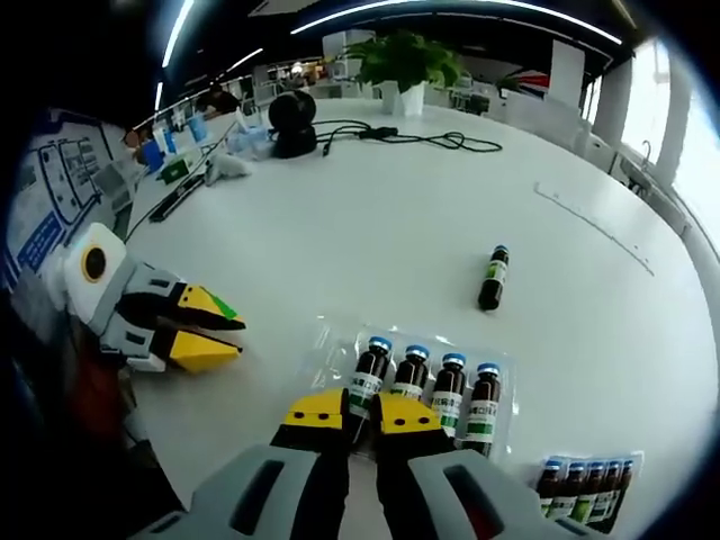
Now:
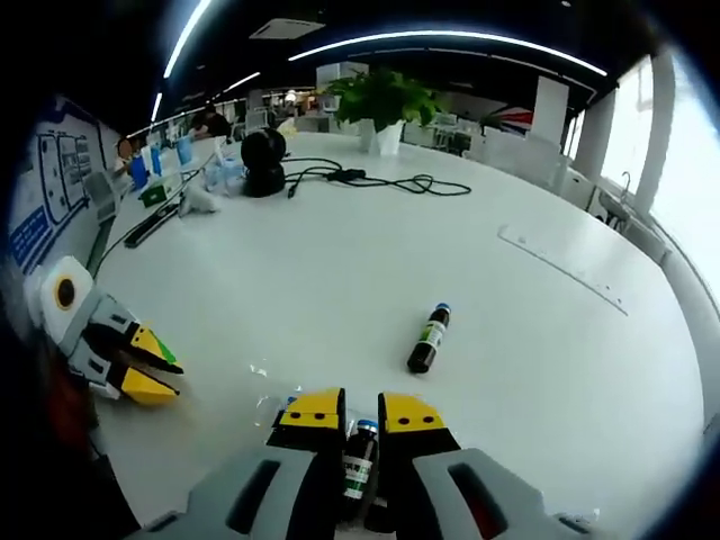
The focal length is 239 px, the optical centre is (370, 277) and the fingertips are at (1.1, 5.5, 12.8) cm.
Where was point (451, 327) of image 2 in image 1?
[510, 268]
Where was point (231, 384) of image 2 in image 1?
[296, 335]
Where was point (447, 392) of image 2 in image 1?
[514, 327]
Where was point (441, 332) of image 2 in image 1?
[504, 270]
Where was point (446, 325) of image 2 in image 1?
[507, 265]
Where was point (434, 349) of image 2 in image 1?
[501, 285]
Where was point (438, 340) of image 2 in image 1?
[503, 277]
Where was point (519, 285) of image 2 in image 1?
[560, 235]
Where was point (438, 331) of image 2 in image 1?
[501, 269]
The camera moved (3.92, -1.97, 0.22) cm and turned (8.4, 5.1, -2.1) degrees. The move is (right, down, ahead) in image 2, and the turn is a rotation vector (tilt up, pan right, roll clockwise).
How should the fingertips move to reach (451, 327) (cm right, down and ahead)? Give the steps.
Same point in image 1: (510, 268)
Lens distortion: too large to triangulate
Depth by eye ≈ 21.1 cm
Right of the camera ≈ 7.6 cm
Down from the camera ≈ 4.7 cm
Offset = (right, down, depth) − fingertips = (7.6, 4.7, 21.1) − (1.1, 5.5, 12.8) = (6.5, -0.8, 8.3) cm
Would the fingertips close on that exact spot? no
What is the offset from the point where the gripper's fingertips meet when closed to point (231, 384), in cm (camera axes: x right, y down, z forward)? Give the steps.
Same point in image 1: (296, 335)
Lens distortion: too large to triangulate
Depth by eye ≈ 15.3 cm
Right of the camera ≈ -11.1 cm
Down from the camera ≈ 8.5 cm
Offset = (right, down, depth) − fingertips = (-11.1, 8.5, 15.3) − (1.1, 5.5, 12.8) = (-12.2, 3.0, 2.5) cm
Would the fingertips close on that exact spot? no
